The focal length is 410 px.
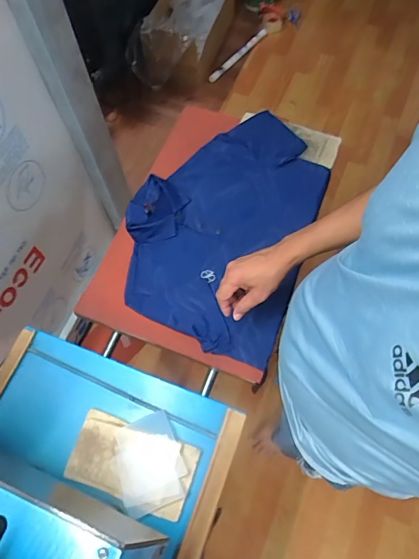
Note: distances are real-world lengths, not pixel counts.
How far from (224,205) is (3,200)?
20.52 inches

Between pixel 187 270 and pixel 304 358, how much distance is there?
16.67 inches

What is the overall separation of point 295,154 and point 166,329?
0.487 m

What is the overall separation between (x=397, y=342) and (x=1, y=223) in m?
0.951

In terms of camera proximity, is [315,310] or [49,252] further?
[49,252]

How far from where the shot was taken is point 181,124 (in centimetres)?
102.1

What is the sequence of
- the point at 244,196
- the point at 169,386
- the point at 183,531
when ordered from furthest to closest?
the point at 244,196
the point at 169,386
the point at 183,531

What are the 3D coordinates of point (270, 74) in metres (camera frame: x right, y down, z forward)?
(0.287, -0.971, 1.958)

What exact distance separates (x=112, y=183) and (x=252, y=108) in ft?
3.086

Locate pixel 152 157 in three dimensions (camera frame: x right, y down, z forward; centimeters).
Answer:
(-26.2, -56.0, 188.9)

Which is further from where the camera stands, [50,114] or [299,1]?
[299,1]

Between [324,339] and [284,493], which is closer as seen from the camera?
[324,339]

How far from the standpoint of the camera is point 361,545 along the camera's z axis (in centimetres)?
131.7

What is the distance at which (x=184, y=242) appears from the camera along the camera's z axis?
88.0cm

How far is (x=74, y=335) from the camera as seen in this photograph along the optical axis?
4.897 feet

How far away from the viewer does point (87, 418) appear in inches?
25.03

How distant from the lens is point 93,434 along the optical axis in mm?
625

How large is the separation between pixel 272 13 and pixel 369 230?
2.124 metres

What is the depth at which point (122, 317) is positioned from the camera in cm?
82.1

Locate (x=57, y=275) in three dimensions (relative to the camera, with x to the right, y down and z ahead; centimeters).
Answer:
(-48.3, -1.2, 131.3)

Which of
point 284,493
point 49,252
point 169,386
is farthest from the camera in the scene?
point 284,493

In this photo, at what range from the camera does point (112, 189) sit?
133.5 cm

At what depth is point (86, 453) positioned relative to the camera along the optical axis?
61.5 cm
